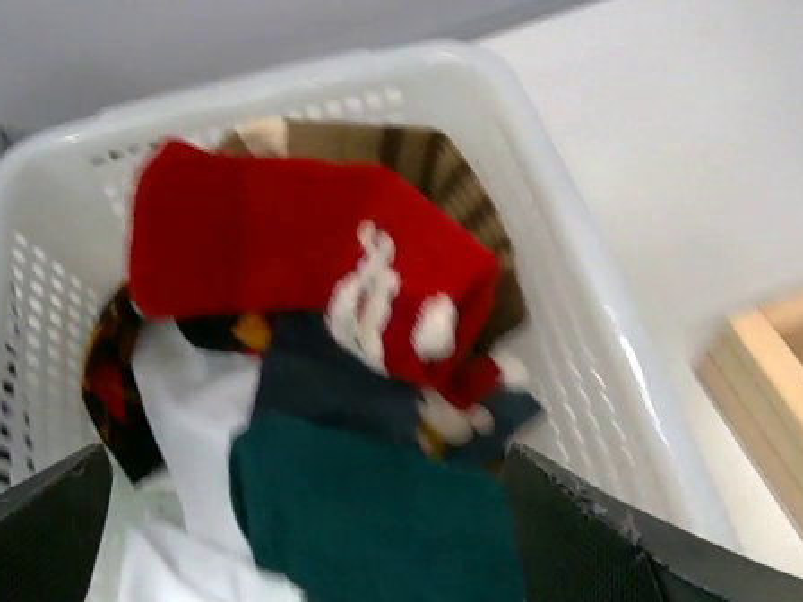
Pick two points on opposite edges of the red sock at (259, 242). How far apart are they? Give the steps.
True span ≈ 17.1 cm
Opposite edges: (131, 207), (493, 308)
Span in pixels = √((493 - 131)² + (308 - 207)²) = 376 px
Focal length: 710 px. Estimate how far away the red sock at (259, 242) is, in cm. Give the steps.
Depth = focal length × true span / span in pixels = 710 × 17.1 / 376 = 32.3 cm
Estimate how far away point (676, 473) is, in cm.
23.2
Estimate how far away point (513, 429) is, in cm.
30.1
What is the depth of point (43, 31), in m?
0.479
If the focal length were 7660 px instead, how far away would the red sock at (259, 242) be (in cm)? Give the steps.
Depth = focal length × true span / span in pixels = 7660 × 17.1 / 376 = 348.4 cm
